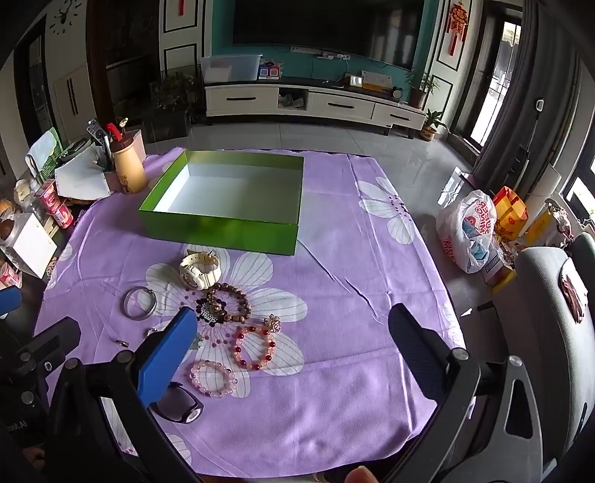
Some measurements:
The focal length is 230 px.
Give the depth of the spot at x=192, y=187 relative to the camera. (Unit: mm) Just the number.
472
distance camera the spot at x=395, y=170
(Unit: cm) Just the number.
148.2
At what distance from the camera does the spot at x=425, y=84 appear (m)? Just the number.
1.655
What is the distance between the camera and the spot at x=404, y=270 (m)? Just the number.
0.380
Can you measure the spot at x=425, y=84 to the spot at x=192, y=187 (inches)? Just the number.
98.0
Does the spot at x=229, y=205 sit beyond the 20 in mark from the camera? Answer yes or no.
No
